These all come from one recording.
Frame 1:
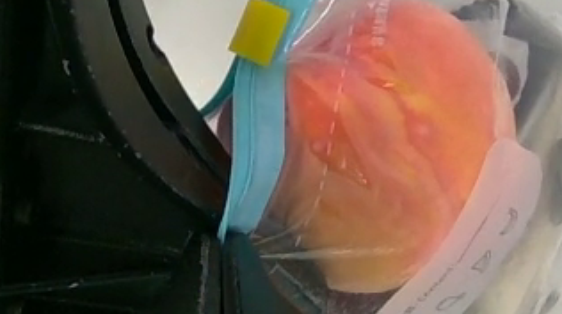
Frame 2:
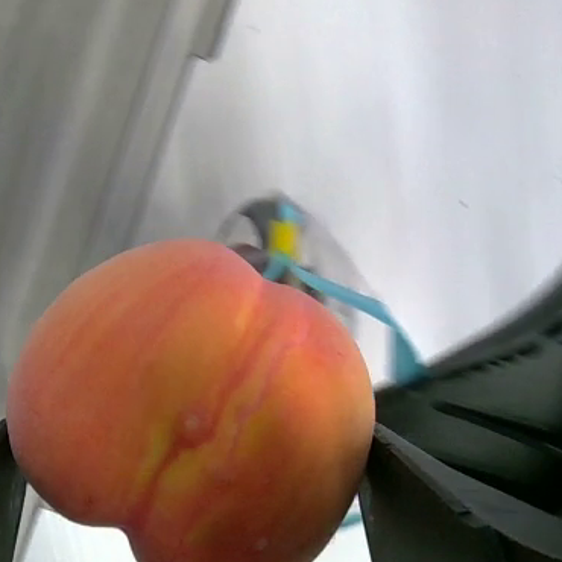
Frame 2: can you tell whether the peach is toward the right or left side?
left
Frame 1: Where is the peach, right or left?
right
